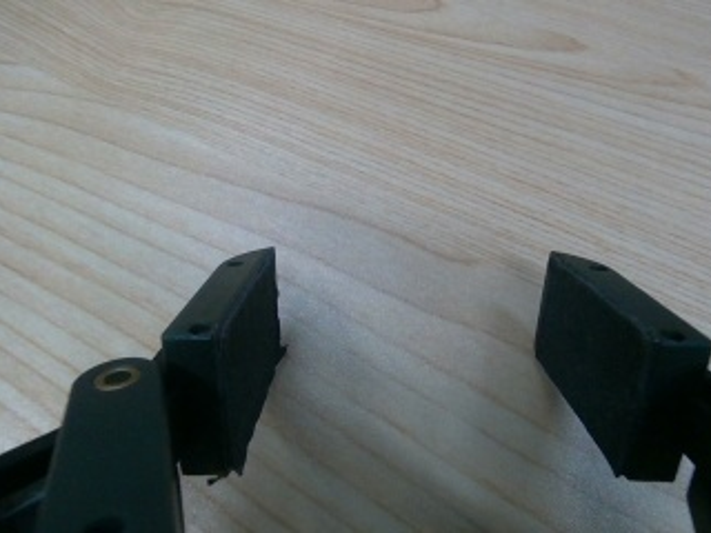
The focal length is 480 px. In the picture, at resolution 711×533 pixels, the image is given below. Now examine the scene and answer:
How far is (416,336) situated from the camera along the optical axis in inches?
4.31

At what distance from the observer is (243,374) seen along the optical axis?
7.4 centimetres

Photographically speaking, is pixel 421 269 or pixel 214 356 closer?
pixel 214 356

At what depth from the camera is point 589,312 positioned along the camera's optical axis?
76 millimetres

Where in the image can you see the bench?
[447,109]

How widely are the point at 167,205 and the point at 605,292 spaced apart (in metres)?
0.106

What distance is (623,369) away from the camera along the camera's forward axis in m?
0.068

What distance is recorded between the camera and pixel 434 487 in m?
0.094

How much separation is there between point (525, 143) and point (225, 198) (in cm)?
8.6

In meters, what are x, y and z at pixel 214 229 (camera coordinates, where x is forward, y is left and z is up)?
(0.124, 0.036, 0.009)

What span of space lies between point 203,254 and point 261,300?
1.75 inches

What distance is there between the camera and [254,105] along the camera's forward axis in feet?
0.481

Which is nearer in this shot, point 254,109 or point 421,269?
point 421,269

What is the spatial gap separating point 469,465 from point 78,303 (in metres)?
0.095

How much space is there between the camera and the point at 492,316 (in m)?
0.112

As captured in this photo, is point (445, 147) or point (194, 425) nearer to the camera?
point (194, 425)

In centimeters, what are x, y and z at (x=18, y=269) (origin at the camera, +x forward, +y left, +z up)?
(11.9, 8.3, -0.1)

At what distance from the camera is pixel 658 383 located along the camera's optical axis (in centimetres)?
6.3
